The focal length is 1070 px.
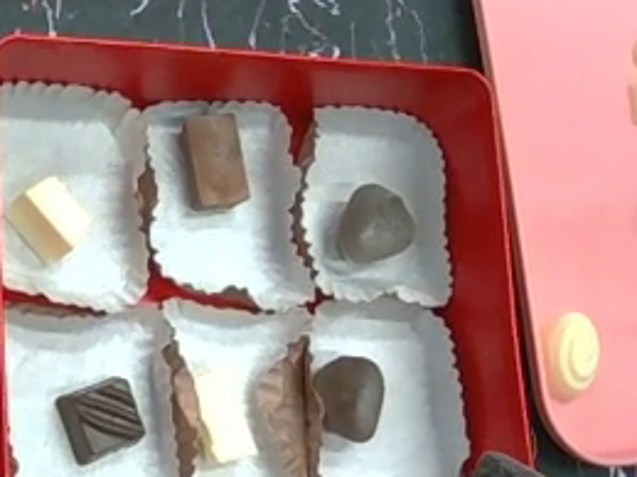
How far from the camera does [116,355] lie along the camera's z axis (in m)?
0.397

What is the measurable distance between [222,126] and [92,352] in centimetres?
10.3

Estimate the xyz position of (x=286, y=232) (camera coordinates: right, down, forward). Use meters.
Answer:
(-0.014, -0.002, 0.430)

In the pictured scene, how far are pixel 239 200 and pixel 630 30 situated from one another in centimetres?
24.3

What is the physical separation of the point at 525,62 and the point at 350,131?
11.7cm

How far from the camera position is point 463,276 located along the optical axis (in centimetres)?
44.6

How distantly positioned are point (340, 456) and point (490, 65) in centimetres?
19.4

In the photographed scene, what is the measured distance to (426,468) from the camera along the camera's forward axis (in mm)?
435

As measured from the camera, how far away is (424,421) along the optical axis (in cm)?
43.8

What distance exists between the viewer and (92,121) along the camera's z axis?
0.415 metres

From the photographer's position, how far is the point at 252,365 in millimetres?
415

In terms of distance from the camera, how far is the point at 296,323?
16.70 inches

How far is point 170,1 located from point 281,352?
0.156 m

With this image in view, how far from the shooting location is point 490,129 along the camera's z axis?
43.6cm

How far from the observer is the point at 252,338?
417mm

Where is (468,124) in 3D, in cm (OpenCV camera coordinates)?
(5.8, -4.5, 44.7)

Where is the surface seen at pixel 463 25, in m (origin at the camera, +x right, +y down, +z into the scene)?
(0.065, -0.097, 0.519)
